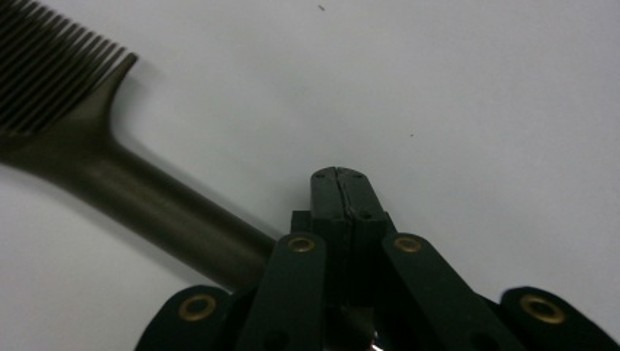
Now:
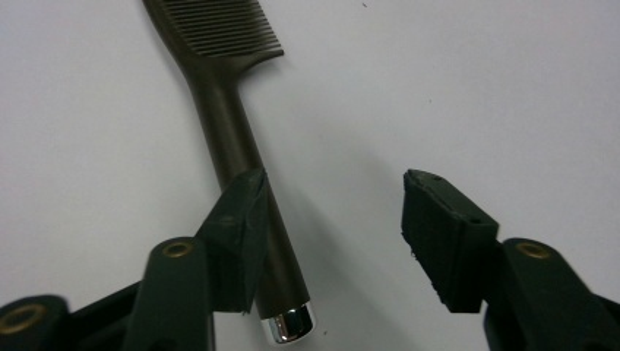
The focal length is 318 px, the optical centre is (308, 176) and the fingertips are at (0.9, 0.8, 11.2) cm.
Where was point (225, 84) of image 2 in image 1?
[100, 146]
